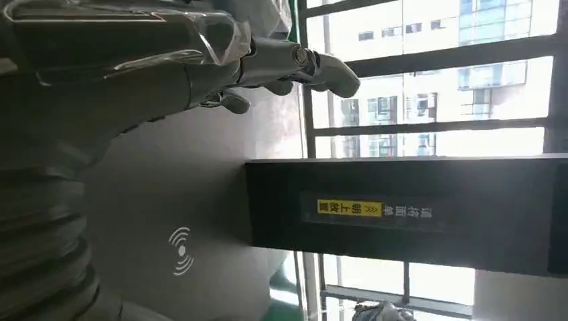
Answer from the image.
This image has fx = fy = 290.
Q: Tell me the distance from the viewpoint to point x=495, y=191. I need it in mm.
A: 352 millimetres
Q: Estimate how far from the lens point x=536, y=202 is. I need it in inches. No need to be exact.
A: 13 inches
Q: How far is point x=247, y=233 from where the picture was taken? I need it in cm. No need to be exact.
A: 50 centimetres
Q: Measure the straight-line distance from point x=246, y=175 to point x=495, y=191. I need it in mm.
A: 353 millimetres
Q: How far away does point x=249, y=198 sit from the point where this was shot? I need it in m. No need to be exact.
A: 0.49 metres
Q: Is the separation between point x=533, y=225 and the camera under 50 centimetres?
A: yes
